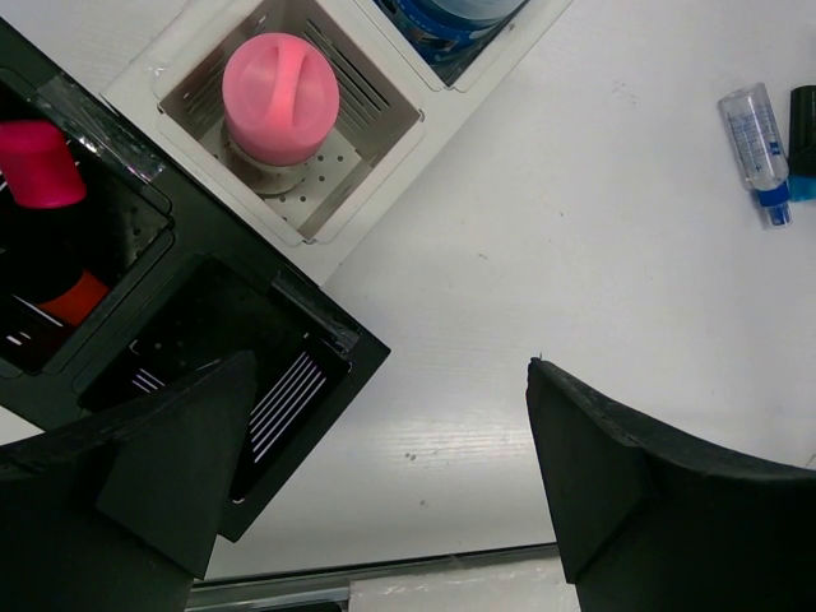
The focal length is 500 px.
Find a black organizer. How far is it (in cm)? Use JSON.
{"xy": [202, 292], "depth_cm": 29.3}
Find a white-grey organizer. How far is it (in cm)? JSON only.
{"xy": [400, 114], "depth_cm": 22.5}
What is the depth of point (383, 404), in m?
0.365
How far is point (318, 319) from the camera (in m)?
0.211
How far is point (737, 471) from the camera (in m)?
0.065
